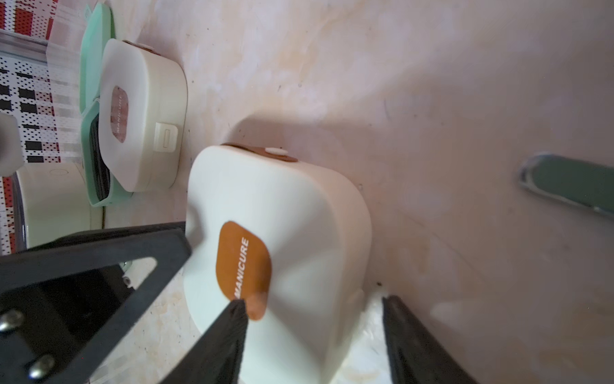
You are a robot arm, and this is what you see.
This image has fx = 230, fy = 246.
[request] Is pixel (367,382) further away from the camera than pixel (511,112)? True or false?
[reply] True
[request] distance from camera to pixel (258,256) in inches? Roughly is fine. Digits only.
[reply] 4
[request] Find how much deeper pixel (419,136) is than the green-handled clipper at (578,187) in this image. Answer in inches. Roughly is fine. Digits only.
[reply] 1
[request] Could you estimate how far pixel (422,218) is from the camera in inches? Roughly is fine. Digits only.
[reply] 4
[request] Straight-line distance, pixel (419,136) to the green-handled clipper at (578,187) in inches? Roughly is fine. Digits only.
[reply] 2
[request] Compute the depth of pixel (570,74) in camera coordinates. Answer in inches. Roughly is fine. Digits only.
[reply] 3
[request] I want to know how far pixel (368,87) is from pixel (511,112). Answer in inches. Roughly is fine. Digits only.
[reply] 2
